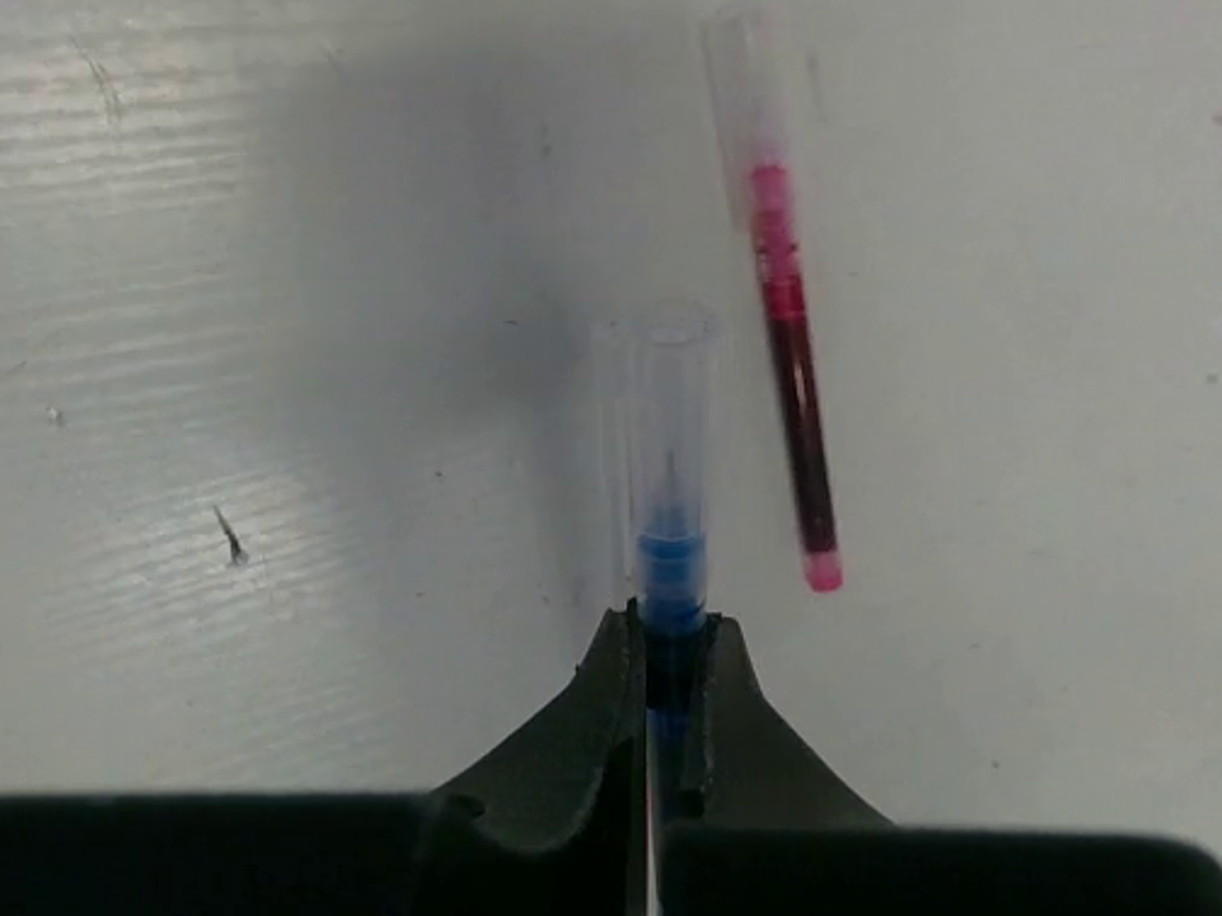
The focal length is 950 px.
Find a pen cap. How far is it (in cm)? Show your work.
Position in the image: (739, 59)
Edges: (716, 118), (779, 109)
Size in the image = sqrt((779 - 716)^2 + (118 - 109)^2) = 64 px
Actual size ≈ 1.5 cm
Depth = focal length * actual size / size in the image = 950 * 1.5 / 64 = 22.3 cm
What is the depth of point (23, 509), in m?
0.19
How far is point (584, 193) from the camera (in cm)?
20.5
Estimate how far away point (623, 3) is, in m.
0.20
